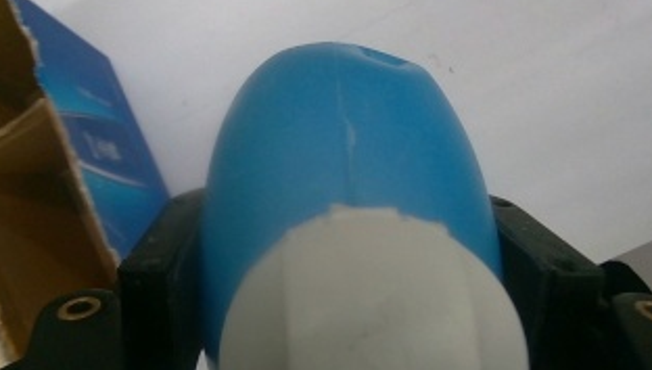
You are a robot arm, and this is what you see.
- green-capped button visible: 0
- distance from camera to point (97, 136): 31.9 cm
